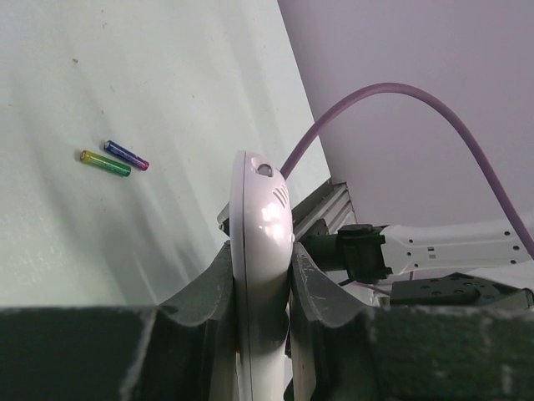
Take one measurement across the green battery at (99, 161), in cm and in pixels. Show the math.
Real size ≈ 4.3 cm
Edge pixels: (80, 154), (129, 173)
Size in the image = √((129 - 80)² + (173 - 154)²) = 53 px
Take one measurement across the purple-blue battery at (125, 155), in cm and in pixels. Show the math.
Real size ≈ 4.4 cm
Edge pixels: (104, 143), (147, 168)
Size in the image = √((147 - 104)² + (168 - 143)²) = 50 px
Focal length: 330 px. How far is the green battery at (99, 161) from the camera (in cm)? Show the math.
Depth = focal length × real size / size in the image = 330 × 4.3 / 53 = 26.8 cm
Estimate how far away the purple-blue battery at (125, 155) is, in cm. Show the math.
Depth = focal length × real size / size in the image = 330 × 4.4 / 50 = 29.0 cm
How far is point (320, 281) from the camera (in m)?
0.102
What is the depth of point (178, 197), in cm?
35.4
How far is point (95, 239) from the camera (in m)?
0.268
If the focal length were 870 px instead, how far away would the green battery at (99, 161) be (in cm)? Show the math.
Depth = focal length × real size / size in the image = 870 × 4.3 / 53 = 70.6 cm
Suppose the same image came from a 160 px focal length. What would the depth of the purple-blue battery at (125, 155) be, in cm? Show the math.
Depth = focal length × real size / size in the image = 160 × 4.4 / 50 = 14.1 cm
